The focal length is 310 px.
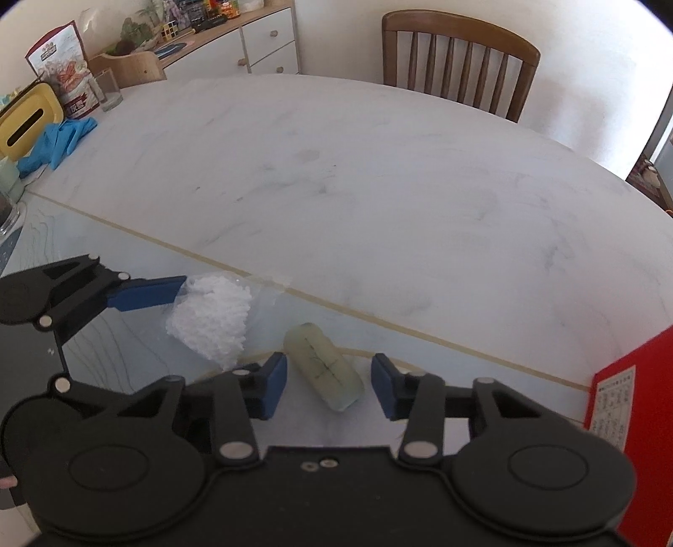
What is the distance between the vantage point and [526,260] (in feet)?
0.676

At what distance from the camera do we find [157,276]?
0.700ft

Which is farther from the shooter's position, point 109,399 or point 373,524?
point 109,399

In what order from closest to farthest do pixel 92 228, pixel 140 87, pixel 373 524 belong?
pixel 373 524
pixel 92 228
pixel 140 87

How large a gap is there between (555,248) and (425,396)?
0.214m

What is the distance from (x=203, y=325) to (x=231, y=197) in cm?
12.7

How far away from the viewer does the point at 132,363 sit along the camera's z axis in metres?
0.179

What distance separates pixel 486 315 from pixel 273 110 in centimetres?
30.9

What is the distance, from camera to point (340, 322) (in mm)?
190

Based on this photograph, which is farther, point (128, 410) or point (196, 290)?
point (196, 290)

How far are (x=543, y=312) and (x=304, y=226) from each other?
0.611 ft

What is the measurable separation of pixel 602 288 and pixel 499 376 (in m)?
0.137

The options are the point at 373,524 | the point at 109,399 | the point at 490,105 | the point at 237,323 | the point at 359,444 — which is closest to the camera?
the point at 373,524

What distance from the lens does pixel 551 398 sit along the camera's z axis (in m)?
0.156

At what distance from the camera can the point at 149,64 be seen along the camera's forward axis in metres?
0.418

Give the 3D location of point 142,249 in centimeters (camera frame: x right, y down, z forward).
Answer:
(-15.9, -3.5, 22.8)

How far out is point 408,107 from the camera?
30.7 cm

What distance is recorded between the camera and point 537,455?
1.89 inches

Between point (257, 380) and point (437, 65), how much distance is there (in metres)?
1.004

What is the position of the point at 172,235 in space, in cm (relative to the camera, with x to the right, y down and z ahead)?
(-13.2, -4.6, 23.3)

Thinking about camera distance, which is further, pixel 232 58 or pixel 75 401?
pixel 232 58

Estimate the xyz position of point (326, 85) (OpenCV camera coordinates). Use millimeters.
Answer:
(-8, -265, 343)

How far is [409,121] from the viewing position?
0.293 metres
